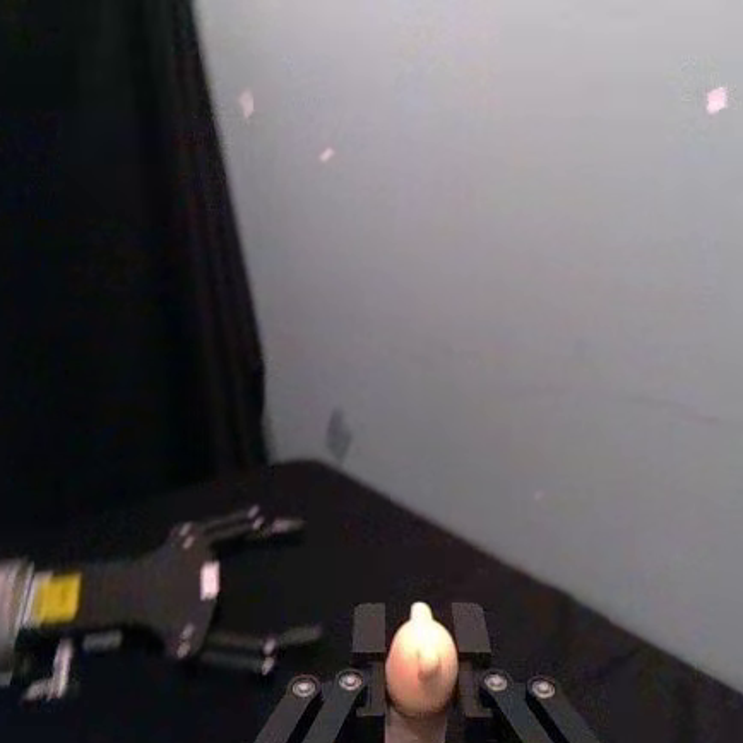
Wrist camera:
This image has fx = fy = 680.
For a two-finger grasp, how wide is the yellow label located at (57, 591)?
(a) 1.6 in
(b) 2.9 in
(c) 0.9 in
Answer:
c
